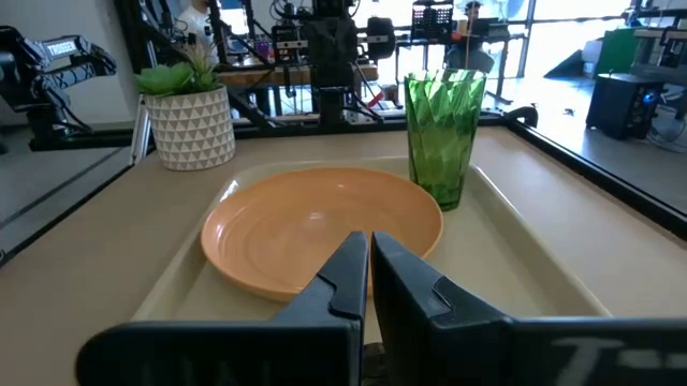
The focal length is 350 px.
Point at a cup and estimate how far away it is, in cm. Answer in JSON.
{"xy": [444, 91], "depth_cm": 37.5}
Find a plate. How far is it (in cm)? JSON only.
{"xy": [280, 224], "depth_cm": 41.3}
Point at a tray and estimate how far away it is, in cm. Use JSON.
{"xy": [490, 253], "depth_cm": 35.2}
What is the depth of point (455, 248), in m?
0.36
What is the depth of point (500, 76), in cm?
490.0
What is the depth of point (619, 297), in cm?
30.0
